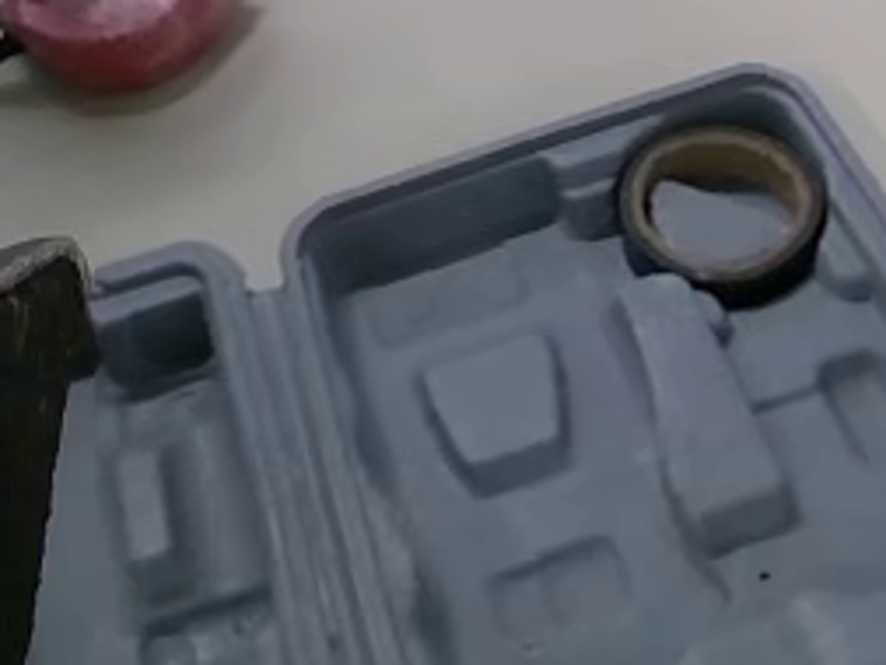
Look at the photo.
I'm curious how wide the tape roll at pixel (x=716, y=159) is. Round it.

4 cm

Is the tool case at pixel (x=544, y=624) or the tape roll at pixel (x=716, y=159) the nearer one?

the tool case

